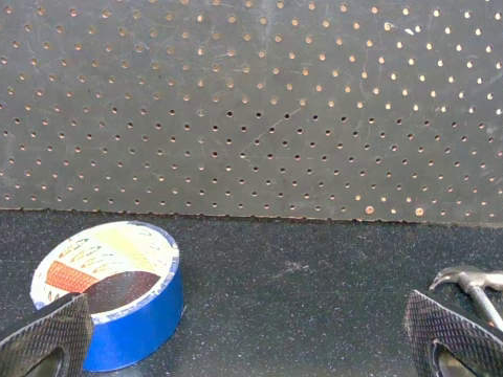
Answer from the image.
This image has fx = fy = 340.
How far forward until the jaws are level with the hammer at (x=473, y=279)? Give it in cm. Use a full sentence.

The approach-axis offset between the TCP and the hammer at (x=473, y=279) is 13.6 centimeters.

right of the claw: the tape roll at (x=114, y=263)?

nope

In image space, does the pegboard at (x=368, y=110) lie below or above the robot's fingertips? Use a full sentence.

In the image, the pegboard at (x=368, y=110) is above the robot's fingertips.

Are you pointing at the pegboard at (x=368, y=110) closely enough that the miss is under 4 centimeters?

nope

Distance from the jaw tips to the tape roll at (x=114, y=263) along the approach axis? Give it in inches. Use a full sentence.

Along where the gripper points, the separation between its tips and the tape roll at (x=114, y=263) is 5.4 inches.

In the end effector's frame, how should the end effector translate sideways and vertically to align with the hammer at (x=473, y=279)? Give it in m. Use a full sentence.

The in-plane displacement from the gripper axis to the hammer at (x=473, y=279) amounts to 0.176 meters right and 0.116 meters down.

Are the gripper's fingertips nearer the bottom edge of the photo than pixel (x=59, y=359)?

Nope.

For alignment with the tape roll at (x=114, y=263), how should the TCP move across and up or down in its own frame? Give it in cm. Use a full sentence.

The sideways and vertical offset from the gripper's axis to the tape roll at (x=114, y=263) is 10.9 centimeters left and 10.4 centimeters down.

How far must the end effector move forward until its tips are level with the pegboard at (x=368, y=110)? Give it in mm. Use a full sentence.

Along the tool axis, the pegboard at (x=368, y=110) sits beyond the tool tip by 230 millimeters.

